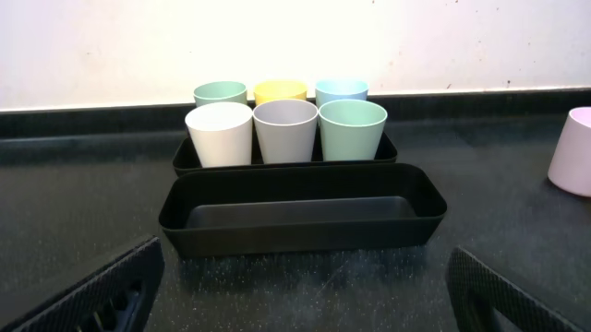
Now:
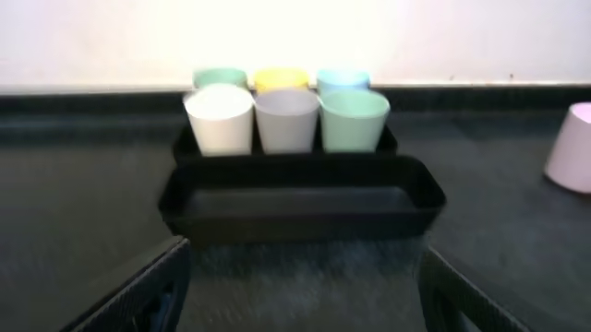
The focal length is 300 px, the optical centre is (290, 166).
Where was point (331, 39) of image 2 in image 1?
[329, 50]
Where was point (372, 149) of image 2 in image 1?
[371, 157]
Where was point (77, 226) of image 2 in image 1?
[78, 241]
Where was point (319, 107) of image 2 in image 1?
[317, 117]
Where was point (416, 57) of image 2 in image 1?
[413, 66]
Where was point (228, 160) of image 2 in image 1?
[228, 172]
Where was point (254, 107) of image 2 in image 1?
[253, 118]
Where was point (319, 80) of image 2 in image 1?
[317, 91]
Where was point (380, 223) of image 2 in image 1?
[382, 232]
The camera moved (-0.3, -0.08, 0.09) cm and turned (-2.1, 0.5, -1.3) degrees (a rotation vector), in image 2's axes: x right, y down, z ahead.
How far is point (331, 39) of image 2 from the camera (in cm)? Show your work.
Match in image 1: (329, 50)
Lens distortion: small
Without the rotation = (329, 50) rotated by (2.1, -0.5, 1.3) degrees = (330, 38)
Disparity in x = 330 − 331 = -1 px, too small to triangulate
Depth ≈ 52.9 cm
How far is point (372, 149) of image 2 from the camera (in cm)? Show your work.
Match in image 1: (371, 157)
Lens distortion: small
Without the rotation = (371, 157) rotated by (2.1, -0.5, 1.3) degrees = (369, 148)
Disparity in x = 369 − 372 = -3 px, too small to triangulate
Depth ≈ 38.3 cm
